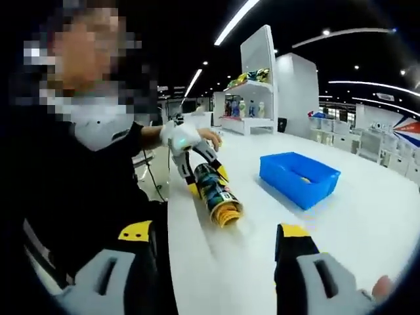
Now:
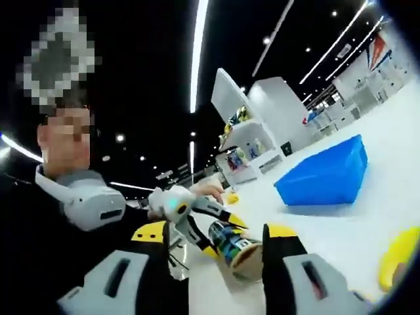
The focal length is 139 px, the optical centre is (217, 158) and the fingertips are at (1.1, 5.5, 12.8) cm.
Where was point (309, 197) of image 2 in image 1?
[280, 185]
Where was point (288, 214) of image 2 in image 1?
[259, 186]
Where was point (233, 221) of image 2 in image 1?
[221, 172]
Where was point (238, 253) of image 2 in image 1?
[221, 202]
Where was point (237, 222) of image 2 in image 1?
[223, 174]
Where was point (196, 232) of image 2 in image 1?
[188, 168]
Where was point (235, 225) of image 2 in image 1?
[220, 175]
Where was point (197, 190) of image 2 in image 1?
[201, 133]
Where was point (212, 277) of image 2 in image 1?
[188, 209]
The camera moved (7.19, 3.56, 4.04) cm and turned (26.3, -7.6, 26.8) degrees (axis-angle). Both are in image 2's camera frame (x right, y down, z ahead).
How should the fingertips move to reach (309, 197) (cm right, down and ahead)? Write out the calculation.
Match in image 1: (280, 185)
Lens distortion: too large to triangulate
Estimated depth: about 24.7 cm
Right of the camera: about 20.2 cm
Down from the camera: about 8.6 cm
Offset = (right, down, depth) - fingertips = (20.2, 8.6, 24.7) - (1.1, 5.5, 12.8) = (19.1, 3.1, 11.9) cm
Between the fingers? no
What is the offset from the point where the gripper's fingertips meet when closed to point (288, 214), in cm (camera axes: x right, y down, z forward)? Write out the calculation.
Match in image 1: (259, 186)
Lens distortion: too large to triangulate
Estimated depth: about 28.6 cm
Right of the camera: about 17.3 cm
Down from the camera: about 13.7 cm
Offset = (right, down, depth) - fingertips = (17.3, 13.7, 28.6) - (1.1, 5.5, 12.8) = (16.2, 8.2, 15.8) cm
Between the fingers? no
